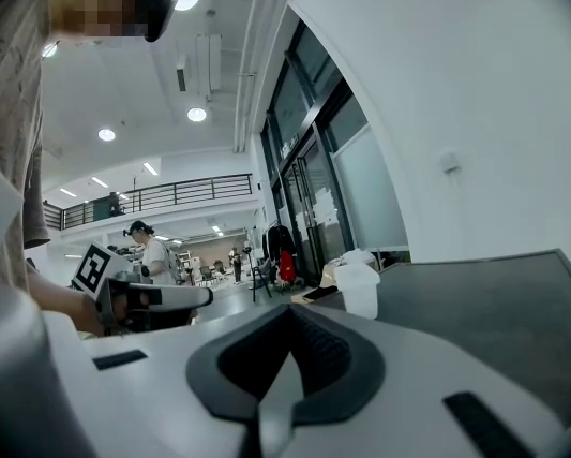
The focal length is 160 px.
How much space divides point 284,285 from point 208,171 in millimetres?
4489

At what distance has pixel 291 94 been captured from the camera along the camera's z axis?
8.824 feet

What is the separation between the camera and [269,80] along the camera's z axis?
2898 millimetres

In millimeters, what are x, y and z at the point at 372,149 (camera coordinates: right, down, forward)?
(841, -766, 1352)

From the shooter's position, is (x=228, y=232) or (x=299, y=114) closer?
(x=299, y=114)

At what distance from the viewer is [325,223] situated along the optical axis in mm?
2375

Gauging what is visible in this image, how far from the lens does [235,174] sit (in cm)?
529.1

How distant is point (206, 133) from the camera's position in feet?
14.975

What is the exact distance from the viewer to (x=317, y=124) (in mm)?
1997

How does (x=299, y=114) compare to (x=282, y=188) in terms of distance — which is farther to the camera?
(x=282, y=188)

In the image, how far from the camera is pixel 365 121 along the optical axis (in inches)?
54.56

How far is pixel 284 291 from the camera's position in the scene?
3322 mm

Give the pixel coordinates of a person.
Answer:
[149,254]

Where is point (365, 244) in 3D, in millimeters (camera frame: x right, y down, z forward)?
(903, 173, 1701)

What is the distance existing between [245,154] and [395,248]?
5.702 metres

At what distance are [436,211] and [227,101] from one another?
17.372 feet

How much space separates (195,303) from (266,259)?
11.856ft

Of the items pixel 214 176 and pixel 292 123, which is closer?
pixel 292 123
